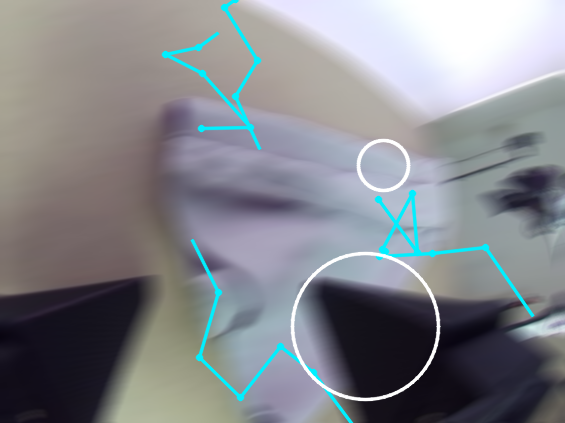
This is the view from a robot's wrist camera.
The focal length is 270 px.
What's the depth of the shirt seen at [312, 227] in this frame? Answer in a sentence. The camera sees the shirt seen at [312, 227] at a depth of 176 mm.
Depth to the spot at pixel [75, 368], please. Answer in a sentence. Measured from the camera, the spot at pixel [75, 368] is 44 mm away.
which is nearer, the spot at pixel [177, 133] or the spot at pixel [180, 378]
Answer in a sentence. In this photo, of the spot at pixel [177, 133] and the spot at pixel [180, 378], the one closer to the camera is the spot at pixel [180, 378].
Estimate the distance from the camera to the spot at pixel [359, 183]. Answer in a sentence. The spot at pixel [359, 183] has a depth from the camera of 230 mm.
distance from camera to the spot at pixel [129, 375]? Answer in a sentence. The spot at pixel [129, 375] sits 90 mm from the camera.
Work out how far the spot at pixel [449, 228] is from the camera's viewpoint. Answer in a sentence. The spot at pixel [449, 228] lies at roughly 763 mm from the camera.
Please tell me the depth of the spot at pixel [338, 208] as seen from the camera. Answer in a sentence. The distance from the camera to the spot at pixel [338, 208] is 201 mm.
